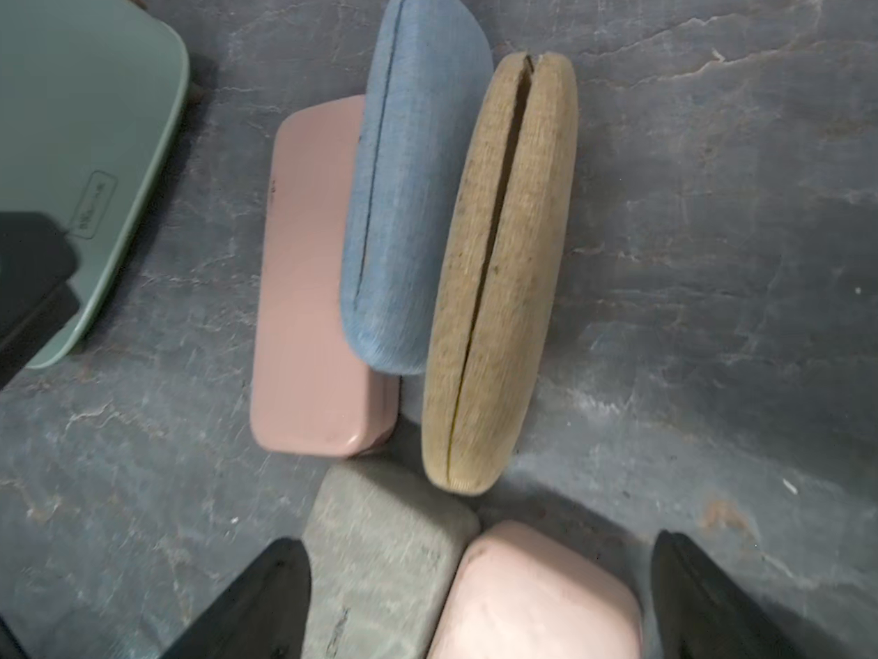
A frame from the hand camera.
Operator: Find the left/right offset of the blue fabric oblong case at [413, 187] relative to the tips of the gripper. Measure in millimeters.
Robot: 27 millimeters left.
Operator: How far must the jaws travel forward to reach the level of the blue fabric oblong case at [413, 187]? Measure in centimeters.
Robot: It's 11.4 centimeters.
